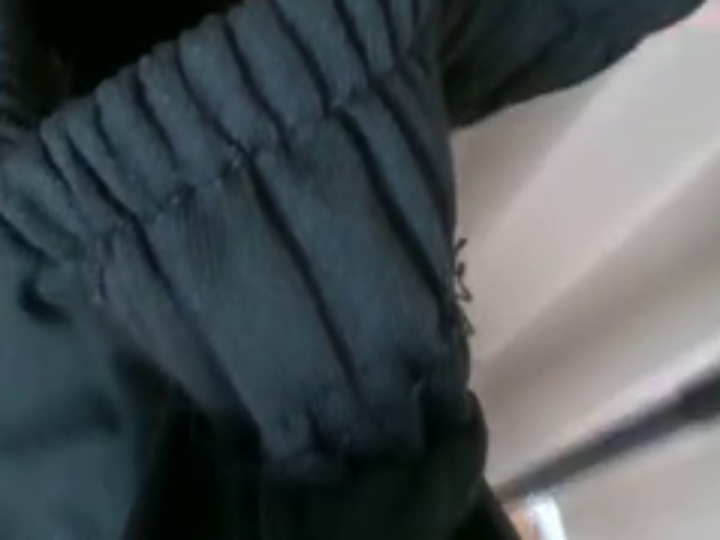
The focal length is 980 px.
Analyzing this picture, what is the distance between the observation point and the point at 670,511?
1053 mm

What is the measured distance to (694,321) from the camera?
0.827 metres

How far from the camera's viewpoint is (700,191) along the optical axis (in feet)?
2.632

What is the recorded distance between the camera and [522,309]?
1.032 metres

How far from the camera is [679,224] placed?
83.0 cm

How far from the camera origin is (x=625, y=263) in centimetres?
90.5

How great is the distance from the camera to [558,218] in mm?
865

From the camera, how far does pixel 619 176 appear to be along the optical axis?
807 millimetres

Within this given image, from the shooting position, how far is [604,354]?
95.1 centimetres
